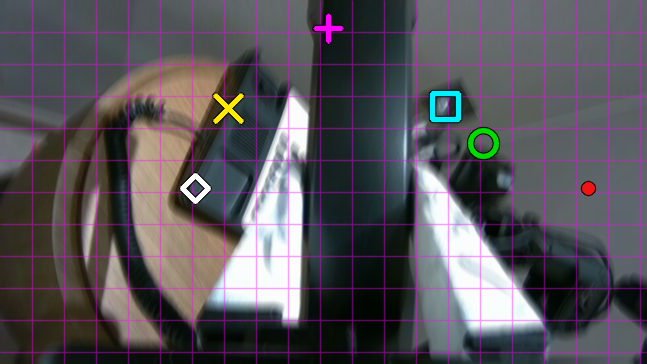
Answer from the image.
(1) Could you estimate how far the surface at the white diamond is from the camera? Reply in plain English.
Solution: It's 32.8 cm away.
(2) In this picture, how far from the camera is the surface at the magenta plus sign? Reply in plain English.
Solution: Roughly 13.8 cm.
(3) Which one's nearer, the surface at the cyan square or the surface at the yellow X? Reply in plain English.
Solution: Pretty sure it's the surface at the yellow X.
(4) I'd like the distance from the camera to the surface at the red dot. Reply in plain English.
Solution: Roughly 75.2 cm.
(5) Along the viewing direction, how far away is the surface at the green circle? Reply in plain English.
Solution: 92.7 cm or so.
